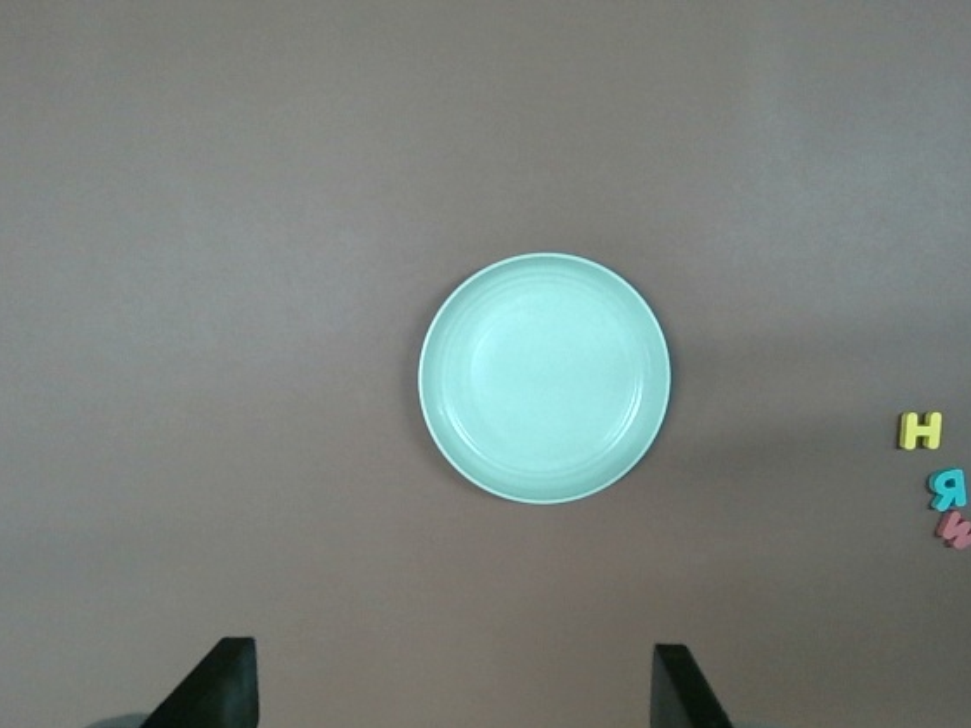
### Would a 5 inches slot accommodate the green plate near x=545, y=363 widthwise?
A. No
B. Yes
A

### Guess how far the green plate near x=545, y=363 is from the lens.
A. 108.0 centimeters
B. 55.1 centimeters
B

